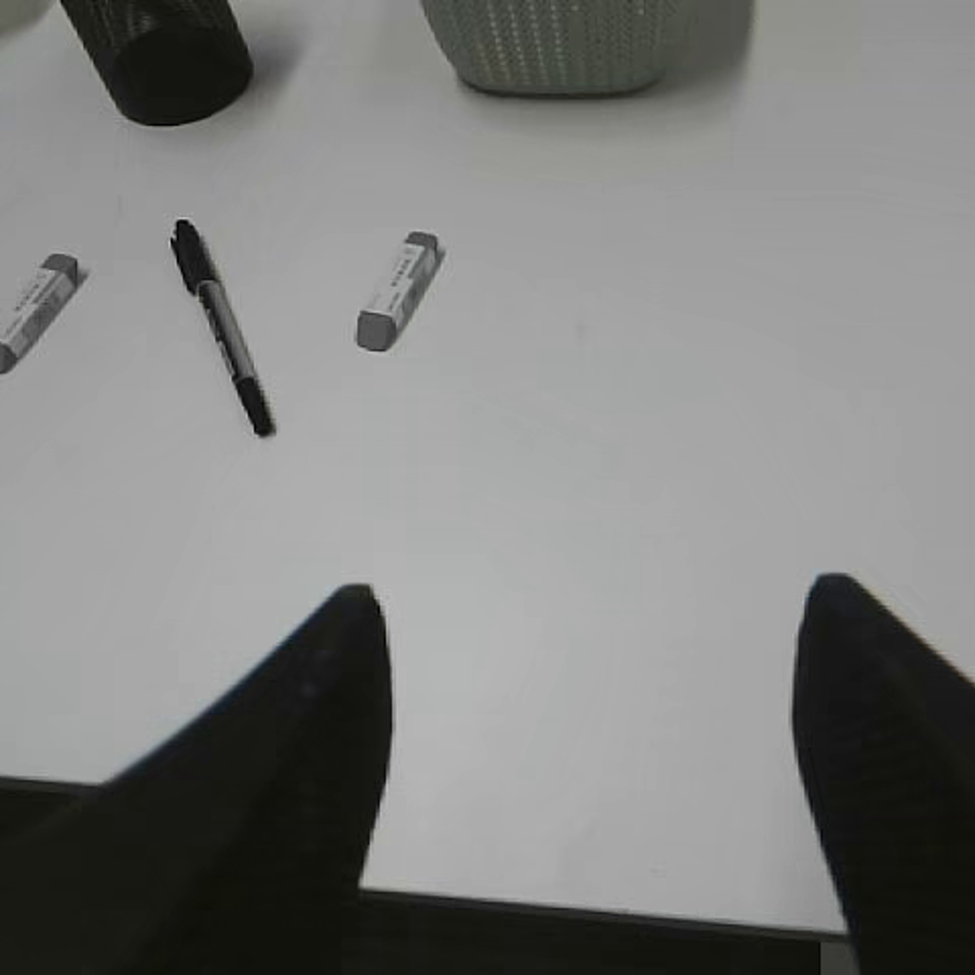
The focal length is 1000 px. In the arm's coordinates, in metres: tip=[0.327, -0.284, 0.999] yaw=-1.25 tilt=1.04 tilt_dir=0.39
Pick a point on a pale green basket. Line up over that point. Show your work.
Pale green basket: at (508, 45)
Where the gripper would land: (662, 958)
Error right in the picture ~ -0.054 m
Error up in the picture ~ 0.401 m
Picture right, in the arm's axes = (cos(yaw), sin(yaw)) = (cos(-1.25), sin(-1.25)) = (0.315, -0.949)
Picture up, in the arm's axes = (-sin(yaw), cos(yaw)) = (0.949, 0.315)
Move = error right * picture right + error up * picture up = -0.054 * (0.315, -0.949) + 0.401 * (0.949, 0.315) = (0.364, 0.178) m
Target = tip + move = (0.327, -0.284) + (0.364, 0.178) = (0.691, -0.106) m
Distance to move = sqrt(0.364**2 + 0.178**2) = 0.405 m
Already lined up (within 0.02 m)? 0.405 >= 0.02, so no
